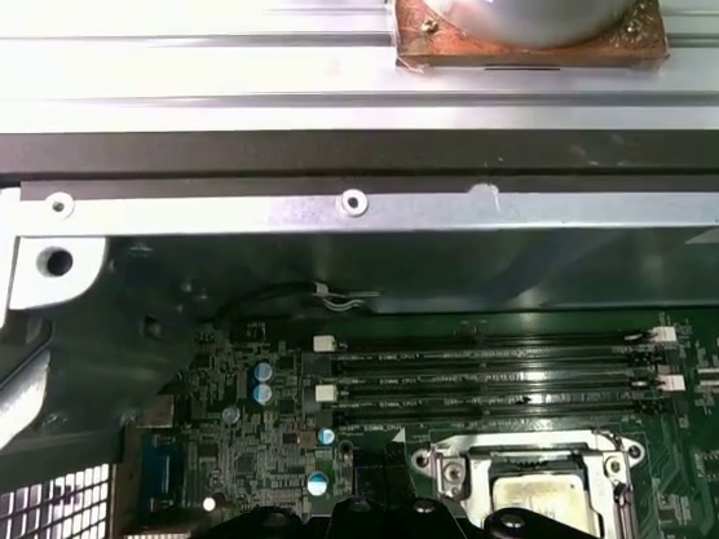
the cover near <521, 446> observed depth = 9 in
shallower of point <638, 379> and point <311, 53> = point <638, 379>
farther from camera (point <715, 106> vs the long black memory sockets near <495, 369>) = point <715, 106>
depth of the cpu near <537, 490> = 8 in
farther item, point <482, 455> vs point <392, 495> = point <482, 455>
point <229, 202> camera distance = 3 in
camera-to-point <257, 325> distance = 9 in
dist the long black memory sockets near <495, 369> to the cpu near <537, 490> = 2 in
